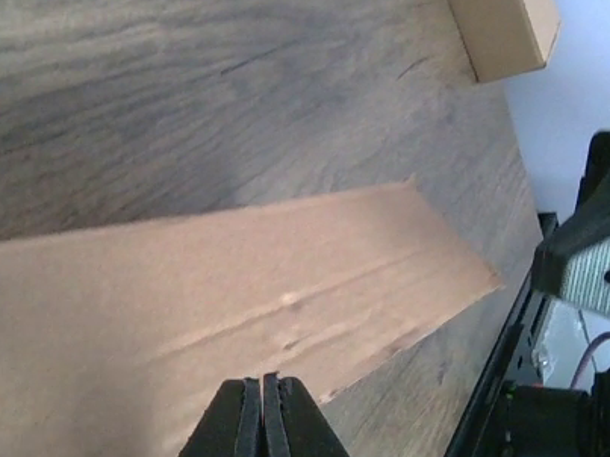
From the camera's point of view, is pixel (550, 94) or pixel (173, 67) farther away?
Pixel (550, 94)
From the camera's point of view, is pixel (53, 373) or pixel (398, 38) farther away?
Pixel (398, 38)
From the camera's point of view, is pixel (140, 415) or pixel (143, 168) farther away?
Pixel (143, 168)
